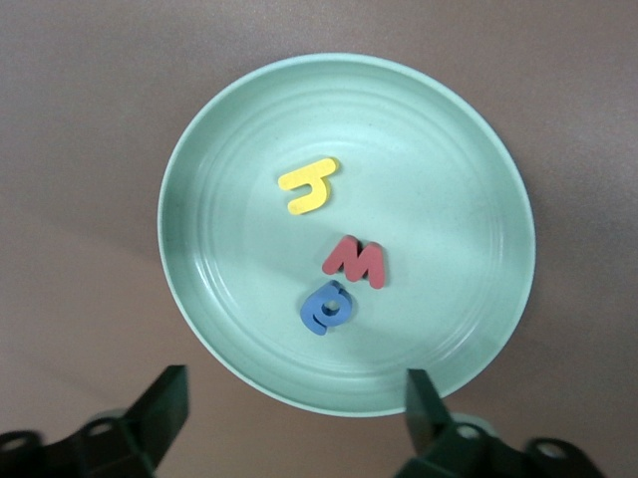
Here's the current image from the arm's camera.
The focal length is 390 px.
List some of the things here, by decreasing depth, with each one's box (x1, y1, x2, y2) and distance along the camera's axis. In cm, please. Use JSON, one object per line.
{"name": "blue letter", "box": [300, 281, 352, 336], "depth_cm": 23.6}
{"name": "red letter", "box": [322, 235, 385, 289], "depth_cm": 21.6}
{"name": "yellow letter", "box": [278, 157, 339, 215], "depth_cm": 20.5}
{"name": "light green plate", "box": [159, 54, 535, 416], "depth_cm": 20.0}

